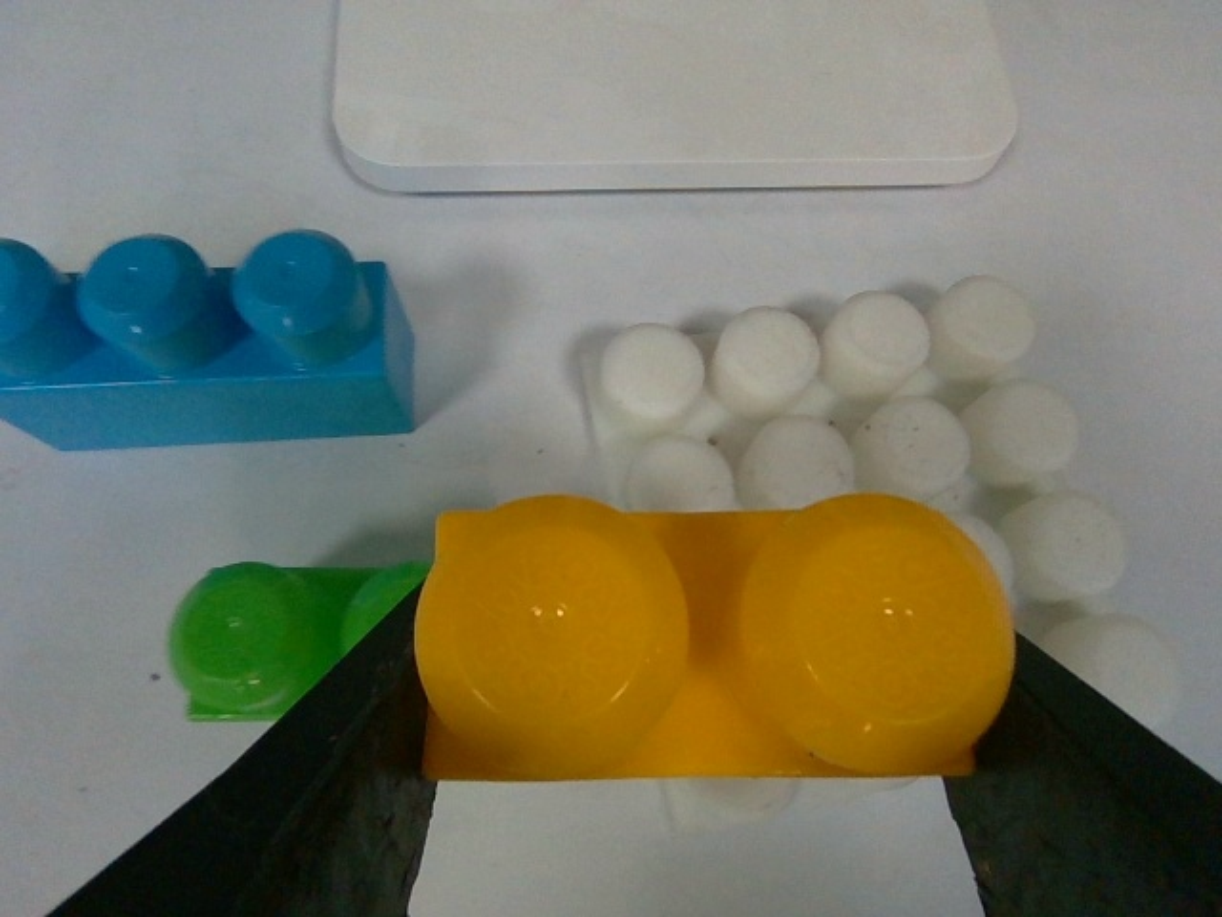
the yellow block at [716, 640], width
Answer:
Approximately 1.1 in.
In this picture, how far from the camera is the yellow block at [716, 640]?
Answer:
Approximately 3.3 in.
